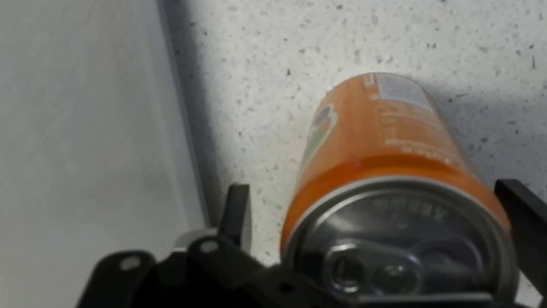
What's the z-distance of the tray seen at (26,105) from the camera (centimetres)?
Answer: 21.9 cm
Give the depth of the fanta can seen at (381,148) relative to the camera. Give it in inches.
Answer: 4.4 in
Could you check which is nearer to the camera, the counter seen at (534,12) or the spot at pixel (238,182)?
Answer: the counter seen at (534,12)
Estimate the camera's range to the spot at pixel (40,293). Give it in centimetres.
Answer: 26.4 cm
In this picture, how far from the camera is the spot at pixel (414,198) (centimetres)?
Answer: 10.5 cm
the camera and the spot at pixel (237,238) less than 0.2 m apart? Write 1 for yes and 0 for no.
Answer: 1
